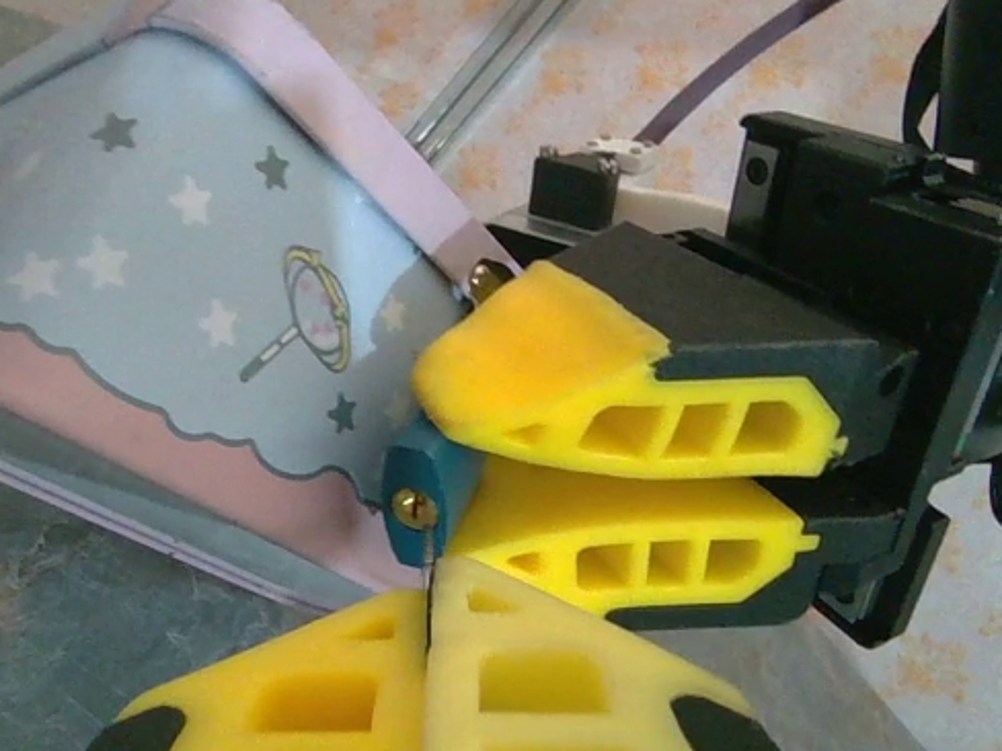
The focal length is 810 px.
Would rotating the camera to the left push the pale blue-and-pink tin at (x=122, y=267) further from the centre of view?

No

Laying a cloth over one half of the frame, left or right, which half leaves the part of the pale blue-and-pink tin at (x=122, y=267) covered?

Left

